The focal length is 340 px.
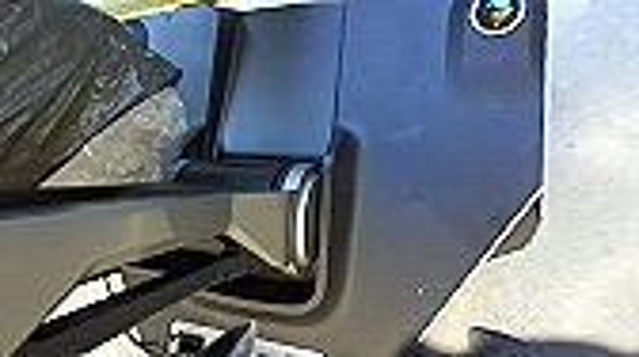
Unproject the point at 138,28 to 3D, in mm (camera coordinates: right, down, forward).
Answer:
(-281, -236, 538)

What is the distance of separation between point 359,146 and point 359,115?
0.129 ft

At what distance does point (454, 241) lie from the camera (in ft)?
1.196

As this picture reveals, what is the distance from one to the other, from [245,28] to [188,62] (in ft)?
0.330

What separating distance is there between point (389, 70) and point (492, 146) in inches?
5.72

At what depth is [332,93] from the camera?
0.443 metres

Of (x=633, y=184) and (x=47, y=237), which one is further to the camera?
(x=633, y=184)

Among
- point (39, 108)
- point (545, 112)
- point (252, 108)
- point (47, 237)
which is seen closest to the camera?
point (47, 237)

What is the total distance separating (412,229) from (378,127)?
0.124 meters

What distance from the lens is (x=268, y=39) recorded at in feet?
1.628

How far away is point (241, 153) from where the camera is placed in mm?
495

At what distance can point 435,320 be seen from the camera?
1.201 ft

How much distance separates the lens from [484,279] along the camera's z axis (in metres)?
0.616

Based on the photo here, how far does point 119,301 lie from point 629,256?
0.729m

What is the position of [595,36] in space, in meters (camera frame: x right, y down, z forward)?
(0.463, -0.239, 0.574)

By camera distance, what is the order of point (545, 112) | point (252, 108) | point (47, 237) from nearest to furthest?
point (47, 237) → point (545, 112) → point (252, 108)

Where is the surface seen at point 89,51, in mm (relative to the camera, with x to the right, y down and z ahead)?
(-168, -94, 252)

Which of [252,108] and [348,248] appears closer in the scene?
[348,248]

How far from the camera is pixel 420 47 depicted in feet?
1.317

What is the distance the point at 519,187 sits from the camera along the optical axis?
13.96 inches

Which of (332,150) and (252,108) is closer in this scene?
(332,150)

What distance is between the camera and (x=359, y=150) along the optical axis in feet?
1.318

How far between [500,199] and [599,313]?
40.8cm
